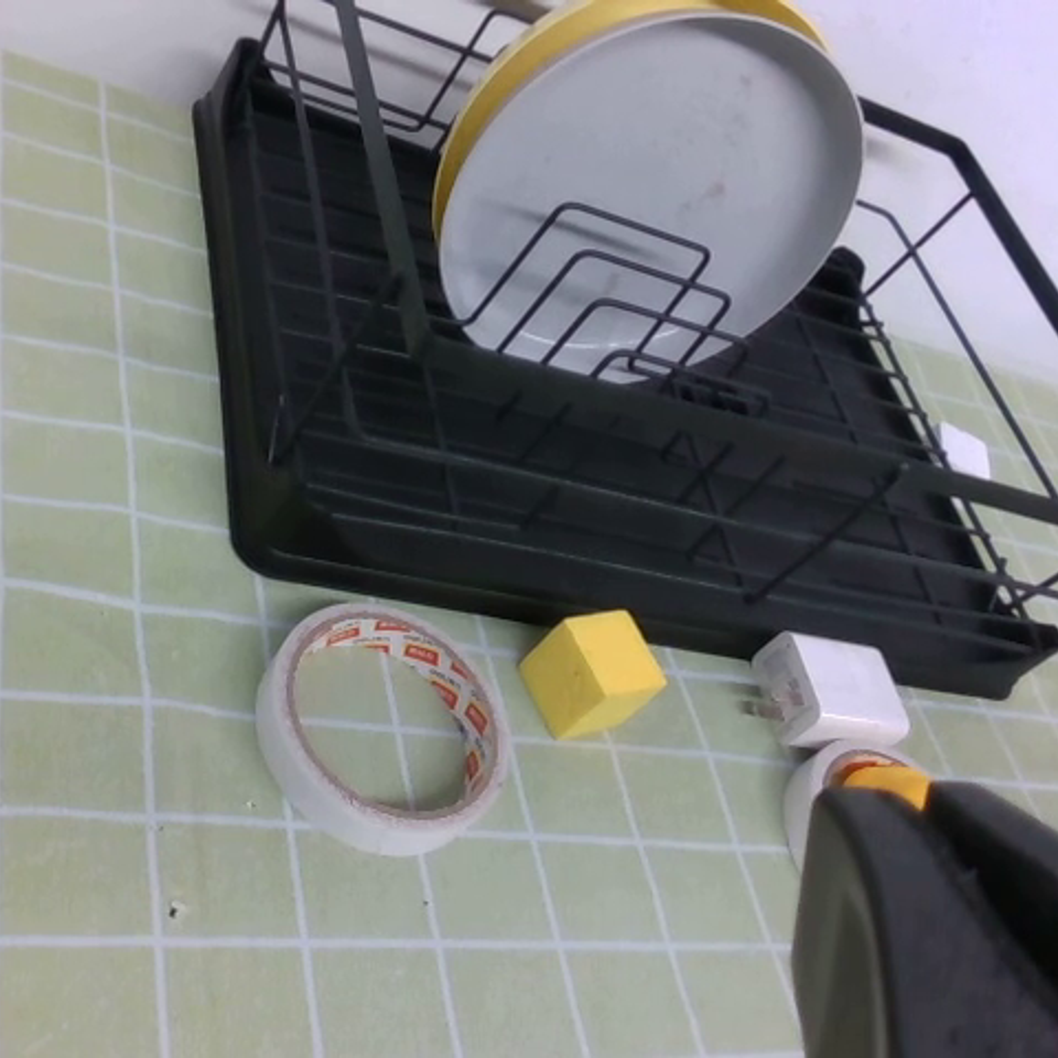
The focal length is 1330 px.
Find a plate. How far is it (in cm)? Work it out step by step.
Location: (702, 126)
Edges: (462, 322), (838, 71)
Size in the image = sqrt((838 - 462)^2 + (322 - 71)^2) = 452 px
True size: about 19.3 cm
Distance from the camera = focal length * true size / size in the image = 1330 * 19.3 / 452 = 56.8 cm
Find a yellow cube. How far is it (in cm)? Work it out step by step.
Location: (589, 673)
Edges: (536, 701), (646, 643)
Size in the image = sqrt((646 - 536)^2 + (701 - 643)^2) = 124 px
True size: about 4.9 cm
Distance from the camera = focal length * true size / size in the image = 1330 * 4.9 / 124 = 52.6 cm
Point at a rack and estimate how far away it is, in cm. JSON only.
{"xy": [761, 490], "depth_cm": 67.7}
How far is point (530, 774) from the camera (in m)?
0.515
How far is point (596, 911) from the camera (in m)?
0.489
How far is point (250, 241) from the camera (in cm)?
61.1
